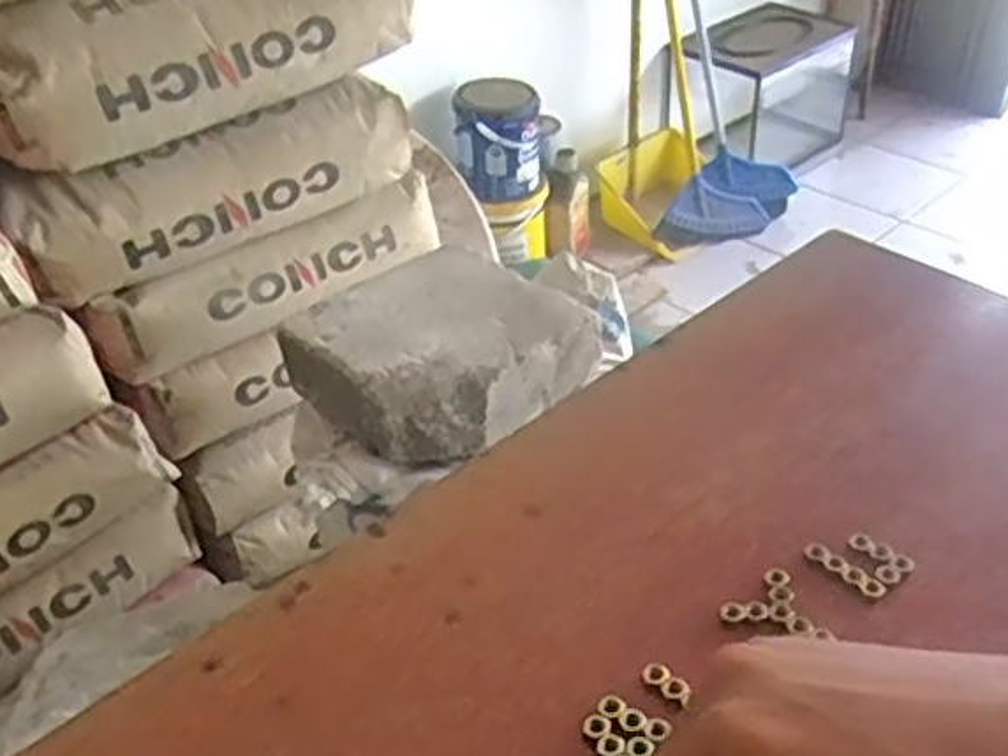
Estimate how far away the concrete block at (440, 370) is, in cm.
85.1
